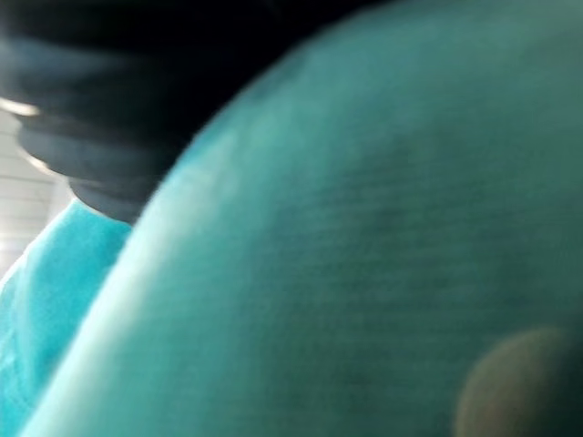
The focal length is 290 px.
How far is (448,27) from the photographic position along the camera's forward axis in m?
0.066

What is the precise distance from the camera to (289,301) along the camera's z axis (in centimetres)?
6.5

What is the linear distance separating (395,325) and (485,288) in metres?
0.026

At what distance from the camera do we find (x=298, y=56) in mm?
69

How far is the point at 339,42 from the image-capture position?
0.061m

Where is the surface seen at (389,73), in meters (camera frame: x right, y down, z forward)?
(0.027, -0.039, 0.070)

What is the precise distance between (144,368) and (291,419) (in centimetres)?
3.2

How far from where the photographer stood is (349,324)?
64 millimetres

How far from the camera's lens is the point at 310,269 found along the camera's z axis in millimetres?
66

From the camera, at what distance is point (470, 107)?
0.064 meters

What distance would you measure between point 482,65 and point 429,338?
62 millimetres

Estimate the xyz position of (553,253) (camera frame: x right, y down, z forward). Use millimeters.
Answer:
(68, 5, 70)

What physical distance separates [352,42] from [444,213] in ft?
0.142

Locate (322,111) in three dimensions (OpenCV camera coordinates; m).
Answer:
(0.011, -0.031, 0.073)

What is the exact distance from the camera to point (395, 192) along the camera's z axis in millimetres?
70

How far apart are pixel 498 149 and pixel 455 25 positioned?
3.0 centimetres

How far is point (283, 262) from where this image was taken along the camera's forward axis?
0.217ft
